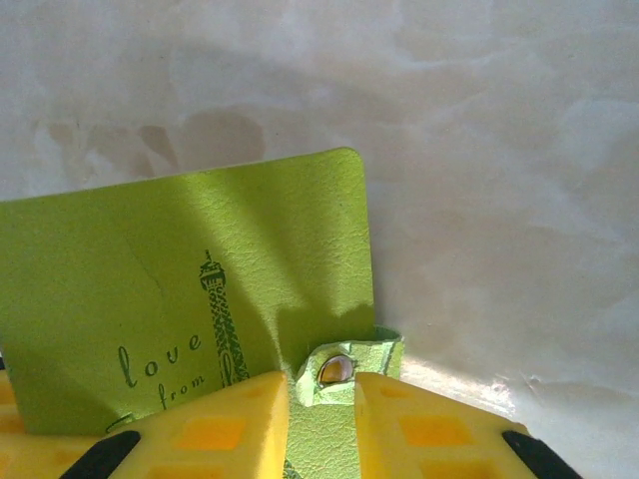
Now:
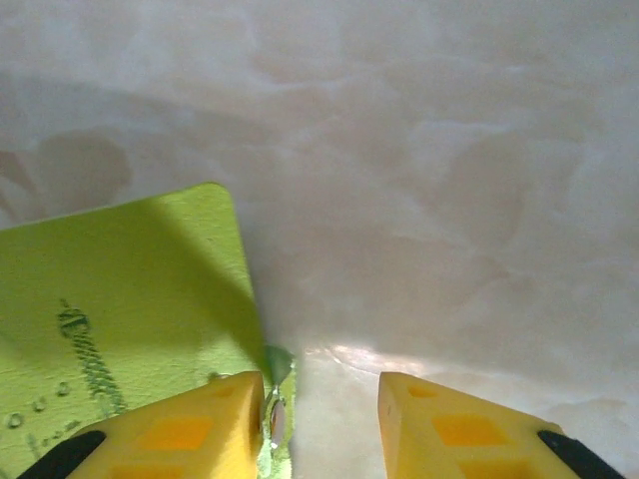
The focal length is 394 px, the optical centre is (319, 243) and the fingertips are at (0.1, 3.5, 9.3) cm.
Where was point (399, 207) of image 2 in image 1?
[542, 194]
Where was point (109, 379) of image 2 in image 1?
[234, 338]
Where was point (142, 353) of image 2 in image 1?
[266, 315]
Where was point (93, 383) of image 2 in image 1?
[220, 340]
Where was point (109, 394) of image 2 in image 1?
[232, 354]
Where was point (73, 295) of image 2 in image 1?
[214, 249]
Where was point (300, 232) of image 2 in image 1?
[427, 214]
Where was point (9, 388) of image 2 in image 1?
[150, 336]
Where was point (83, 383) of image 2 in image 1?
[212, 339]
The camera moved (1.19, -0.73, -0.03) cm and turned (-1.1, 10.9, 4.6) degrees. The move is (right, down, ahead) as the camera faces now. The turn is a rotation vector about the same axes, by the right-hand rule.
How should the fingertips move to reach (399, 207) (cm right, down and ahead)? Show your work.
Match in image 1: (542, 194)
Lens distortion: small
Without the rotation = (542, 194) rotated by (1.1, -10.9, -4.6) degrees = (448, 177)
Parallax in x = 448 - 399 = 49 px
Pixels from centre = 448 - 319 = 129 px
Depth = (focal length × move right - pixels from centre × move ahead) / parallax = (394 × 1.19 - 129 × (-0.03)) / 49 = (468.86 - (-3.87)) / 49 = 472.73 / 49 = 9.6 cm
Right of the camera = (x - centre x) × depth / focal length = (399 - 319) × 9.6 / 394 = 1.9 cm
Down from the camera = (y - centre y) × depth / focal length = (207 - 243) × 9.6 / 394 = -0.9 cm
From the fingertips = (right, down, depth) - fingertips = (1.9, -0.9, 9.6) - (0.1, 3.5, 9.3) = (1.8, -4.4, 0.3) cm
Between the fingers? no
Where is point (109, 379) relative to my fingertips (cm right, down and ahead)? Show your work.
Match in image 1: (234, 338)
Lens distortion: small
Without the rotation = (234, 338) rotated by (1.1, -10.9, -4.6) degrees = (160, 345)
Parallax in x = 160 - 109 = 51 px
Pixels from centre = 160 - 319 = -159 px
Depth = (focal length × move right - pixels from centre × move ahead) / parallax = (394 × 1.19 - (-159) × (-0.03)) / 51 = (468.86 - 4.77) / 51 = 464.09 / 51 = 9.1 cm
Right of the camera = (x - centre x) × depth / focal length = (109 - 319) × 9.1 / 394 = -4.9 cm
Down from the camera = (y - centre y) × depth / focal length = (379 - 243) × 9.1 / 394 = 3.1 cm
From the fingertips = (right, down, depth) - fingertips = (-4.9, 3.1, 9.1) - (0.1, 3.5, 9.3) = (-5.0, -0.4, -0.2) cm
Between the fingers? maybe
